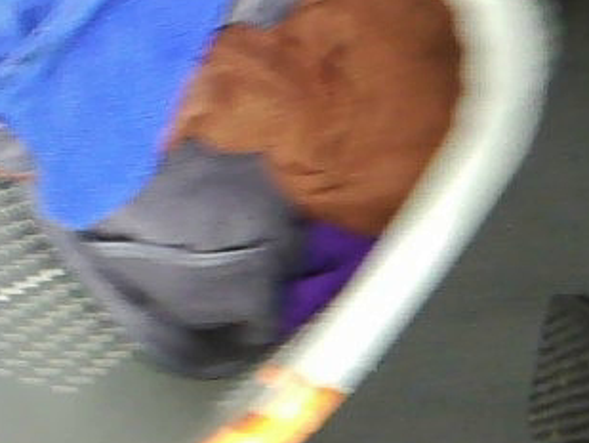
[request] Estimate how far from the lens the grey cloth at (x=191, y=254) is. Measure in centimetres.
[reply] 42.2
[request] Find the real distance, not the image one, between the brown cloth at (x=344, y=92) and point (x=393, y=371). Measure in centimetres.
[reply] 14.8
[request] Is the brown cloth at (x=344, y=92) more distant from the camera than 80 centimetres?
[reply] No.
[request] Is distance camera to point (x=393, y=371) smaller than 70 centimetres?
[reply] Yes.
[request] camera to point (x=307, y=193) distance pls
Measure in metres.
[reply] 0.402
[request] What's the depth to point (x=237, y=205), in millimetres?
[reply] 411
